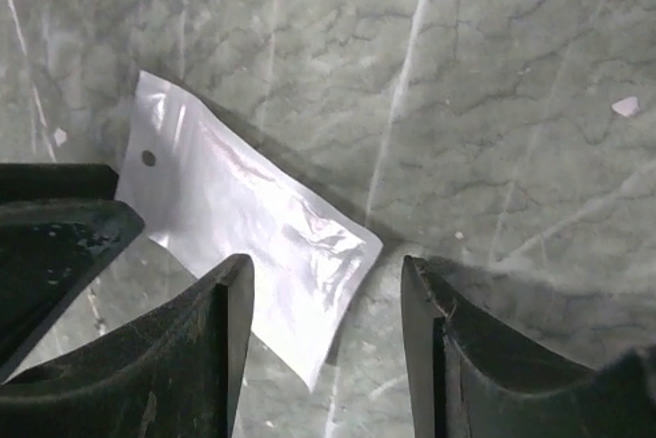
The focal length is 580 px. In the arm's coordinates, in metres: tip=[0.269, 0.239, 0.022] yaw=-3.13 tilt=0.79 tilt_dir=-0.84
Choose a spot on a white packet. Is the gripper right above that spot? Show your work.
White packet: at (220, 204)
Spot straight below the gripper: (356, 254)
Gap right in the image ≈ -0.049 m
Gap up in the image ≈ 0.007 m
Image right, in the arm's axes = (cos(yaw), sin(yaw)) = (cos(-3.13), sin(-3.13)) = (-1.000, -0.012)
Image up, in the arm's axes = (-sin(yaw), cos(yaw)) = (0.012, -1.000)
Move = gap right × image right + gap up × image up = -0.049 × (-1.000, -0.012) + 0.007 × (0.012, -1.000) = (0.049, -0.006) m
New position = tip + move = (0.269, 0.239) + (0.049, -0.006) = (0.318, 0.233) m
Length of the move = √(0.049² + (-0.006)²) = 0.049 m
Lined up (within 0.02 m)? 0.049 ≥ 0.02, so no
